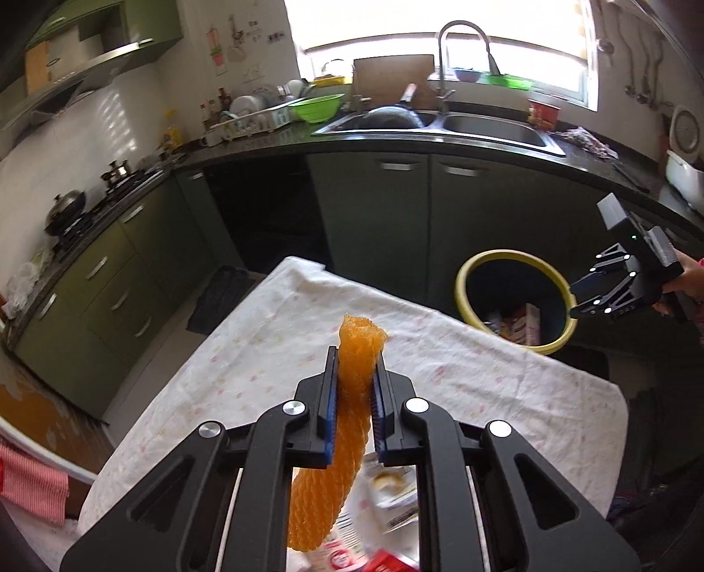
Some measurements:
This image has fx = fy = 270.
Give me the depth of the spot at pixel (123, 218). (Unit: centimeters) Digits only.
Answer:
92.7
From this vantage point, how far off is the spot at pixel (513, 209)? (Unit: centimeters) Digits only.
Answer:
64.1
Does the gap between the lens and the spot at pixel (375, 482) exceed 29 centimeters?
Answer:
no
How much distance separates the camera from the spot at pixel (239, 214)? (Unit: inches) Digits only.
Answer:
45.8
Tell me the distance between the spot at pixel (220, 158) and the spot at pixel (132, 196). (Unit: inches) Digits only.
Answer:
20.8
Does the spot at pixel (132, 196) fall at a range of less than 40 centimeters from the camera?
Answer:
no
